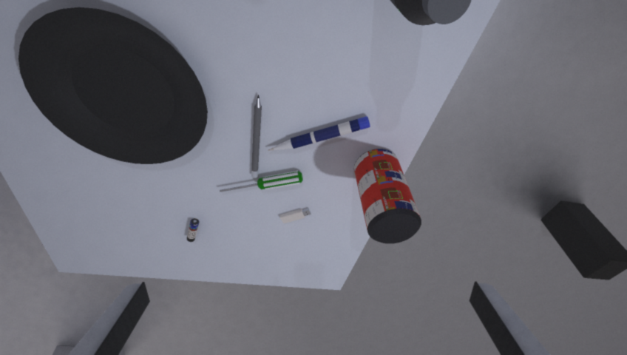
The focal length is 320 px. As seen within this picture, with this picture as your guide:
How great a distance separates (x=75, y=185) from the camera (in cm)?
47.2

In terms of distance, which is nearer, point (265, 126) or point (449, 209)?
point (265, 126)

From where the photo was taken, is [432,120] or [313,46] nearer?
[313,46]

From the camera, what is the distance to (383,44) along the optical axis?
13.94 inches

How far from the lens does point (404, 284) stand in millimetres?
2101

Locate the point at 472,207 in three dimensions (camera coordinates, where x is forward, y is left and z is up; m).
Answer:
(1.602, -0.806, -0.151)

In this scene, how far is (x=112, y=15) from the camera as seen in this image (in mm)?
304

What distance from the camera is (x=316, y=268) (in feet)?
2.170

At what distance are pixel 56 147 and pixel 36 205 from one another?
143 mm

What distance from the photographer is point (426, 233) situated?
1.730 metres

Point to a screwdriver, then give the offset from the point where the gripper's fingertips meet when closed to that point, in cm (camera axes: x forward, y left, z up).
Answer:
(274, 181), offset (35.9, 5.6, 3.2)

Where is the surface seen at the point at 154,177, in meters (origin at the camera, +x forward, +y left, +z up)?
(0.469, 0.235, 0.001)

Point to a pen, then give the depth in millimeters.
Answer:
[256, 137], 419 millimeters

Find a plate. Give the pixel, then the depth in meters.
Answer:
(112, 86), 0.367 meters

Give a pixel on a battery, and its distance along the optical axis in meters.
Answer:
(192, 230), 0.534 meters

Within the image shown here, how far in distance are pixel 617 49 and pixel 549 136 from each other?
36.2 cm

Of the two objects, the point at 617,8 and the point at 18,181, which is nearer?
the point at 18,181

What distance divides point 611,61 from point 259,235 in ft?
4.437

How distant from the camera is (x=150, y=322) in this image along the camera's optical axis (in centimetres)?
229.0

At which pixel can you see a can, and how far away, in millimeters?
(386, 197), 380 millimeters

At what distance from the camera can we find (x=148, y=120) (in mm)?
400

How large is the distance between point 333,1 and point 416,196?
1322 millimetres

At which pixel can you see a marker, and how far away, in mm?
(324, 134), 415 mm
